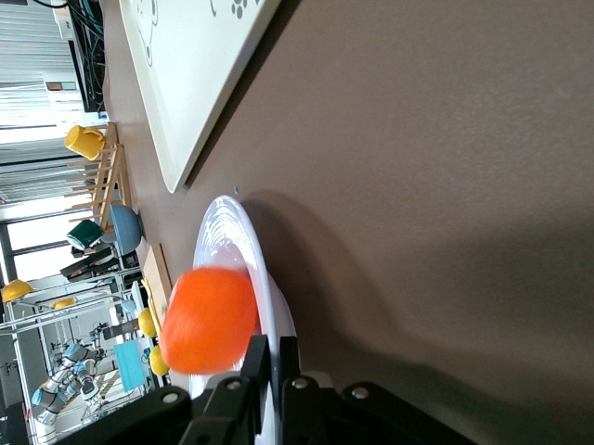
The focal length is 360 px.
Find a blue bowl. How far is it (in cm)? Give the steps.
Location: (126, 222)
Edge pixels: (122, 205), (133, 250)
Size in the image = sqrt((133 - 122)^2 + (250 - 205)^2) = 46 px
Physical size ≈ 11.7 cm
Depth = focal length * physical size / size in the image = 360 * 11.7 / 46 = 91.6 cm
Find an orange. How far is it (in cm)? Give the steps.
Location: (211, 317)
Edge pixels: (197, 372), (223, 269)
Size in the image = sqrt((223 - 197)^2 + (372 - 269)^2) = 106 px
Physical size ≈ 5.9 cm
Depth = focal length * physical size / size in the image = 360 * 5.9 / 106 = 20.0 cm
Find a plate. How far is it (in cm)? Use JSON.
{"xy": [192, 48], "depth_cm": 27.6}
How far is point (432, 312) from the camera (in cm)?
12.6
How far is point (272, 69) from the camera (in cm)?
18.8
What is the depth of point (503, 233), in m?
0.098
